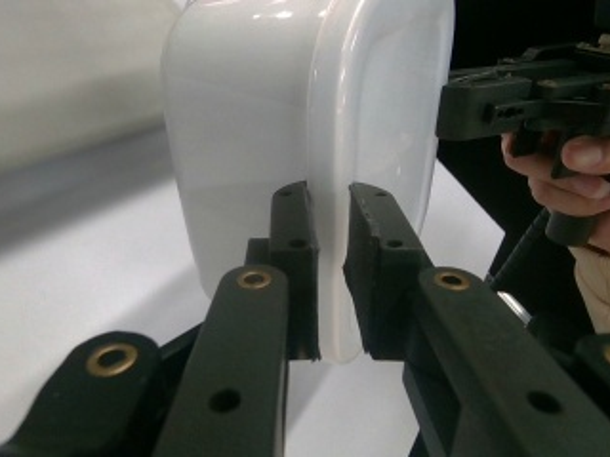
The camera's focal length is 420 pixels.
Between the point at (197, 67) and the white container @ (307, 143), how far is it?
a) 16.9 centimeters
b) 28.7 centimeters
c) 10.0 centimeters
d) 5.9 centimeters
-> d)
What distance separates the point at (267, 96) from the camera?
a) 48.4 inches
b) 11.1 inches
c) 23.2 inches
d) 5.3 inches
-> d)
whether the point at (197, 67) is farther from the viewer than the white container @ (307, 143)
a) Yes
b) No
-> a)
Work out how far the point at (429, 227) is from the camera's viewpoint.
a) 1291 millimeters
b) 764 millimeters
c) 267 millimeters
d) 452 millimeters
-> d)
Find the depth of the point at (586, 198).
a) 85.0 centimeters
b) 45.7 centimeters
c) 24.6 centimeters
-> c)
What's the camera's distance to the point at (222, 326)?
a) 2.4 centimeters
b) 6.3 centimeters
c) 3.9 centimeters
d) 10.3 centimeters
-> b)
